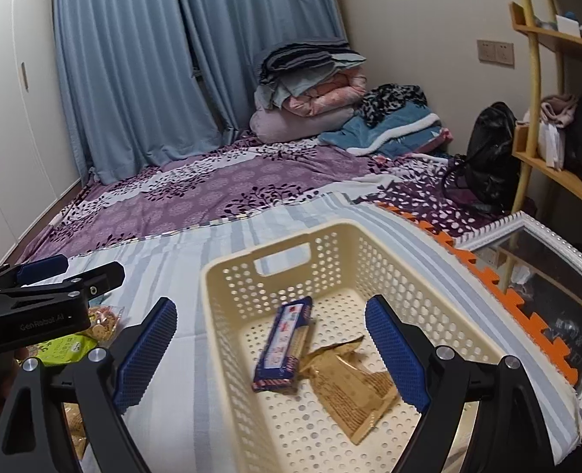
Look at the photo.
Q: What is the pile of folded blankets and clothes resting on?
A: The bed with the patterned cover
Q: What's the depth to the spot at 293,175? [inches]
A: Approx. 39.3 in
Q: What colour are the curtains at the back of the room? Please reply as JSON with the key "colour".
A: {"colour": "blue"}
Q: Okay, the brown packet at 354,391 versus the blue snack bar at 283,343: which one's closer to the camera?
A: The brown packet
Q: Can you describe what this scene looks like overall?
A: It looks like a bedroom with a table in front of a bed, seen past the dark jaws of a gripper. On the table are an open plastic bin with a couple of wrapped items in it and a group of colourful packets off to the left. Behind it, folded bedding and clothes are piled up on a patterned bedspread near some curtains.
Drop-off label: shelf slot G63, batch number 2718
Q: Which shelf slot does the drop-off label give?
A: G63
